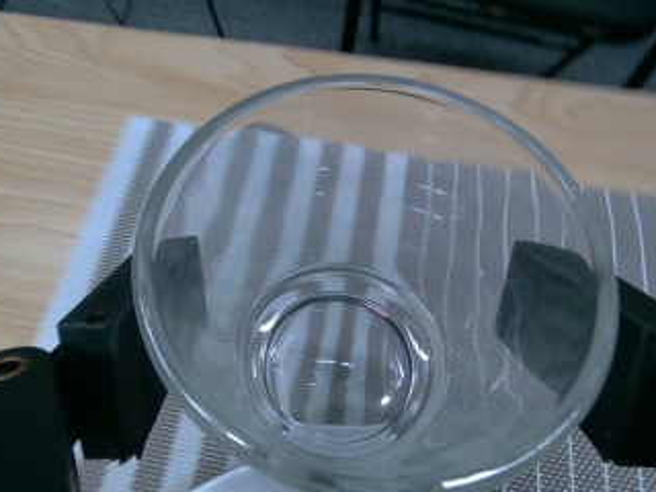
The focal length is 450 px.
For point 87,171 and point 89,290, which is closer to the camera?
point 89,290

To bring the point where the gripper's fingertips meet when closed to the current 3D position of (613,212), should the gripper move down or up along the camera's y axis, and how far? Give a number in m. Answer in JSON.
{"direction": "up", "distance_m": 0.023}

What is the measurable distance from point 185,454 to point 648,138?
27.7cm

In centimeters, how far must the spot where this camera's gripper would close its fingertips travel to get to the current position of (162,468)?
12.0

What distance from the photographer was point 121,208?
0.703ft

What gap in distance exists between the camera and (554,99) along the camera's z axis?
25.3 centimetres

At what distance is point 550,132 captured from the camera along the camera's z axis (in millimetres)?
244

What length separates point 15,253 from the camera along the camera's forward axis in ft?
0.664

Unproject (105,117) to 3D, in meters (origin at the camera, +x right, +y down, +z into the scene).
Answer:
(-0.121, -0.070, 0.235)

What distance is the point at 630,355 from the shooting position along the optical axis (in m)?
0.071

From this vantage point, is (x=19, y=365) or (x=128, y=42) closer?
(x=19, y=365)

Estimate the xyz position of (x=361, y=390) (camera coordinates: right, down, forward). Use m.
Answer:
(0.012, 0.052, 0.162)

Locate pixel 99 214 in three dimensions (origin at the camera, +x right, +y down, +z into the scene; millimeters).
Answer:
(-112, -16, 212)

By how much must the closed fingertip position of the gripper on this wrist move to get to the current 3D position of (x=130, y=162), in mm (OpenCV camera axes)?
(-105, -49, 112)

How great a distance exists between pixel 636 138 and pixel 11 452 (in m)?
0.293

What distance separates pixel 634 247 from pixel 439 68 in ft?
0.448

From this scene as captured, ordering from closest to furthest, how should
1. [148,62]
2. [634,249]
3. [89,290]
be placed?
[89,290]
[634,249]
[148,62]

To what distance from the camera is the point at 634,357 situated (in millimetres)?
70

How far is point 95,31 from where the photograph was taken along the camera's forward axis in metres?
0.260

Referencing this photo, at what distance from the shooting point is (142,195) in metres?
0.217

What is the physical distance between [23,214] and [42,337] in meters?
0.065

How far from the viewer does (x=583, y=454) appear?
18.0 centimetres

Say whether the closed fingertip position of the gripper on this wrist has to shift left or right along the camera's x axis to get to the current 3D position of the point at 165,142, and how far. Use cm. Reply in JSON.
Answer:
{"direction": "left", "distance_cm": 8.9}

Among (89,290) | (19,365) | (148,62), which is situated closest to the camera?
(19,365)

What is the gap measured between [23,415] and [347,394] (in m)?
0.122

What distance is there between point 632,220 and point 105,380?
24.4cm
